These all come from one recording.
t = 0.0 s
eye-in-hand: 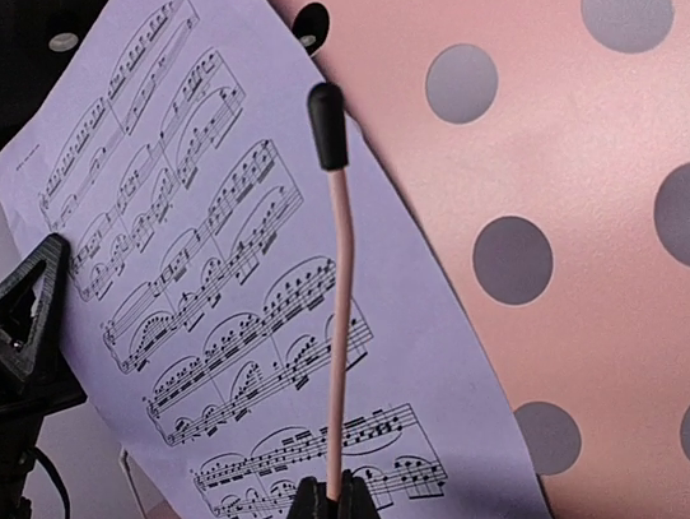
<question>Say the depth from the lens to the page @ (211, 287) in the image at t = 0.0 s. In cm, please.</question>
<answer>~16 cm.</answer>
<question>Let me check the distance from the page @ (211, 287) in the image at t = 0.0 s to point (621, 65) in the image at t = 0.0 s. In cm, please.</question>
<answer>~15 cm.</answer>
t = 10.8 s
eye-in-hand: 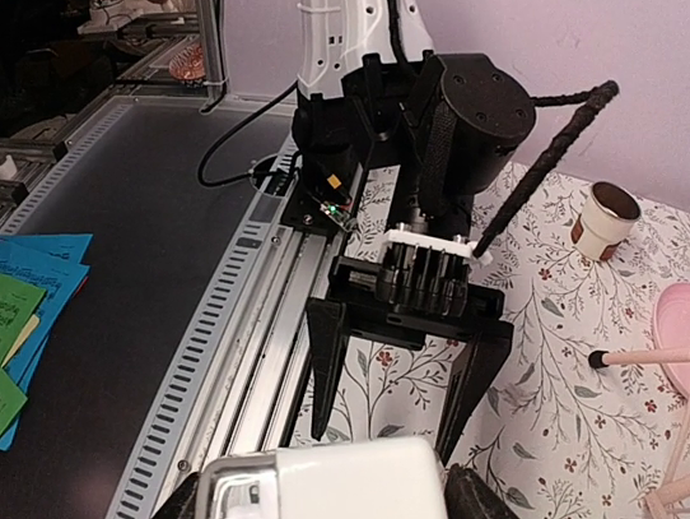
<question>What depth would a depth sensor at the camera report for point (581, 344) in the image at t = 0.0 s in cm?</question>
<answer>~8 cm.</answer>
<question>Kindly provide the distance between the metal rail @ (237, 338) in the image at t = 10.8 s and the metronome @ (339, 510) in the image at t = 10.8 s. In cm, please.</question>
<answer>~37 cm.</answer>
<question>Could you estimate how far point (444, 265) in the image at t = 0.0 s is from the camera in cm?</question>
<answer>~10 cm.</answer>
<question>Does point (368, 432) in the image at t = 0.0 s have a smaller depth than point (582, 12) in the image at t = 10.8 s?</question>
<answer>Yes.</answer>
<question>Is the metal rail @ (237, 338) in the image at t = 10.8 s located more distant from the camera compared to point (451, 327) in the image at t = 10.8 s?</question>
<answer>Yes.</answer>
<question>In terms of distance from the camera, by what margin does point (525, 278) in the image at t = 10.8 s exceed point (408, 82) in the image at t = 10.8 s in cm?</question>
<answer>~20 cm.</answer>
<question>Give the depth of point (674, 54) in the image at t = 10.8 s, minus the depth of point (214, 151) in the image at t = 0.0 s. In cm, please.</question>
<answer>35 cm.</answer>
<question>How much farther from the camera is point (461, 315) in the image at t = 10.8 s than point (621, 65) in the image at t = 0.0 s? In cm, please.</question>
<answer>16 cm.</answer>
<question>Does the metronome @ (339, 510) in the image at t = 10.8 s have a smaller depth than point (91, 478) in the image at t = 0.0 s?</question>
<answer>Yes.</answer>
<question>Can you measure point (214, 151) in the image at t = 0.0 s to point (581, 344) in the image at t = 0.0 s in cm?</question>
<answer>~13 cm.</answer>
